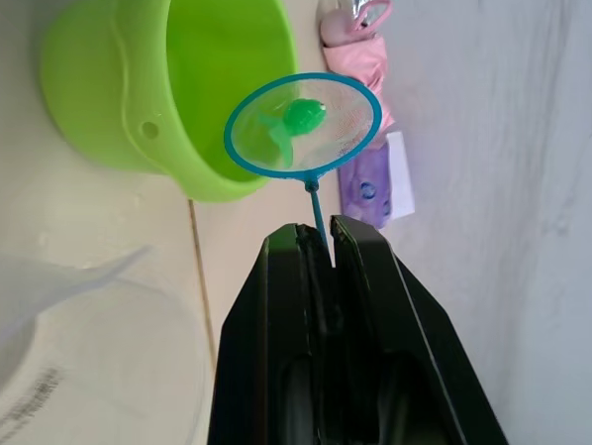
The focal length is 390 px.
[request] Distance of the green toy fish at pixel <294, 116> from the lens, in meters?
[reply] 0.181 meters or so.
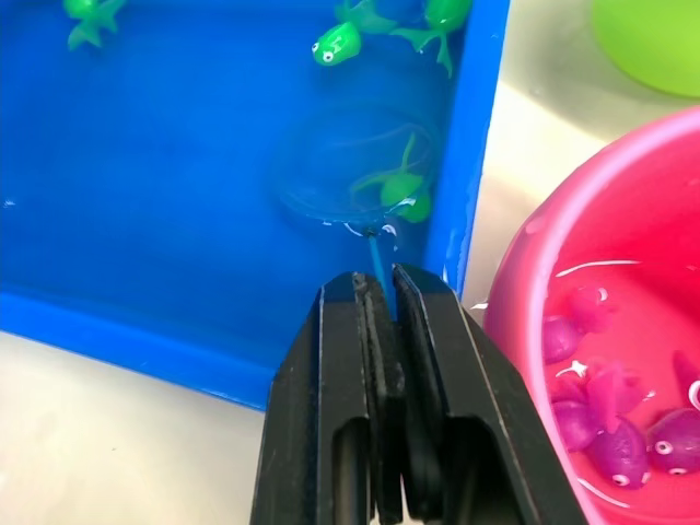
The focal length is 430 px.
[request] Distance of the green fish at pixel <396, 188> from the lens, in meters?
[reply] 0.165 meters or so.
